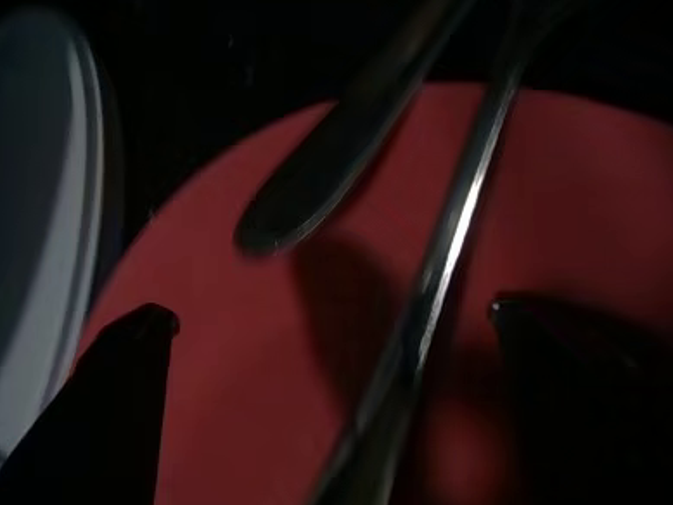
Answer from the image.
What's the depth to the fork near [429, 315]?
a. 13.4 inches b. 9.3 inches c. 4.6 inches d. 6.5 inches
c.
Depth to the surface at [106, 275], please.
a. 8.0 inches b. 5.3 inches
a.
Depth estimate for the surface at [76, 345], please.
a. 13.4 inches b. 4.0 inches c. 7.3 inches
c.
